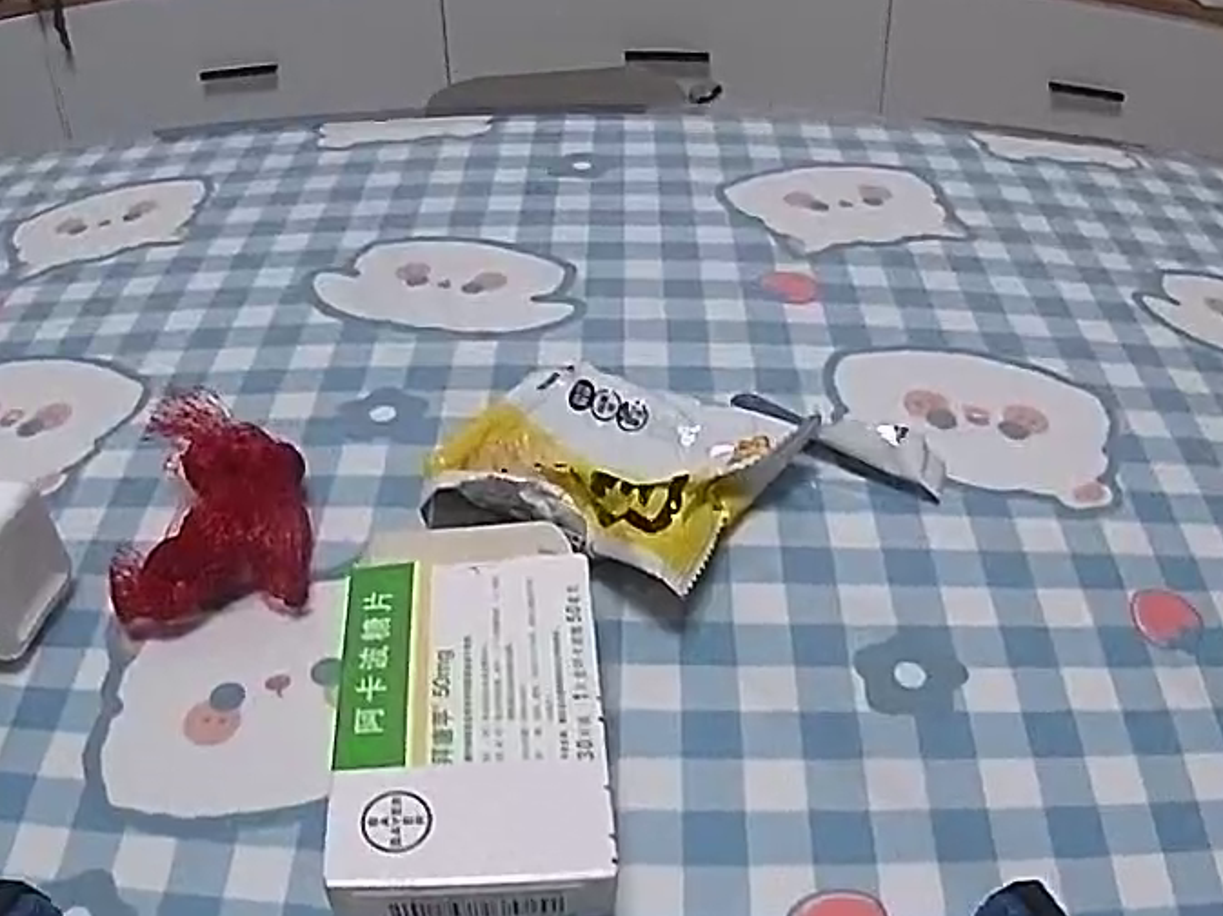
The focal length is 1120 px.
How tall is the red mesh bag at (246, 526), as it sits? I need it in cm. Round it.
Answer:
3 centimeters
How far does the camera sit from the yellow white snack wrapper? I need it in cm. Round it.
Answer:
32 centimeters
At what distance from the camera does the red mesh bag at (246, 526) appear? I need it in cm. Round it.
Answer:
30 centimeters
